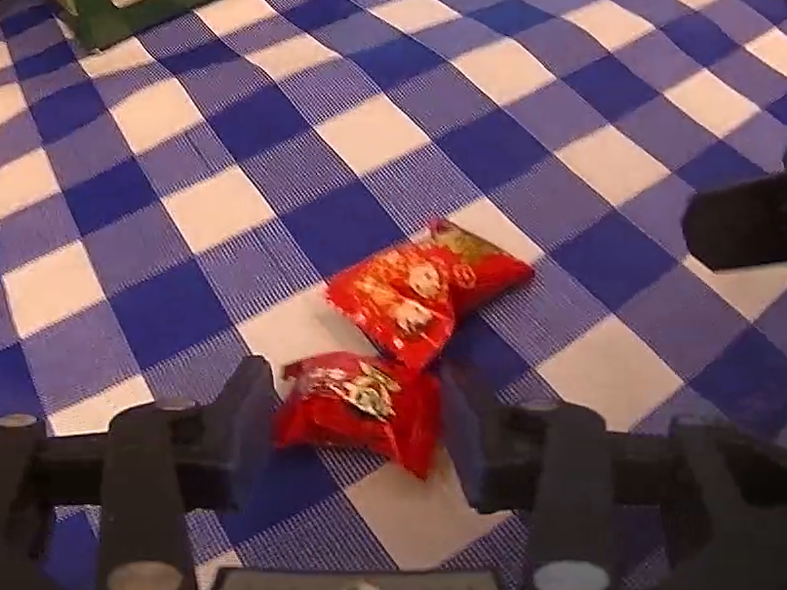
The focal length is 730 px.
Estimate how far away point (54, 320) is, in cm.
19.0
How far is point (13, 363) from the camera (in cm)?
18.1
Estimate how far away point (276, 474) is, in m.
0.16
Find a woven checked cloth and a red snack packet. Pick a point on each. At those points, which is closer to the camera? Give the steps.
Woven checked cloth: pixel (34, 227), depth ≈ 21.8 cm
Red snack packet: pixel (348, 399), depth ≈ 15.0 cm
Compare the depths: 15.0 < 21.8
Closer to the camera: red snack packet
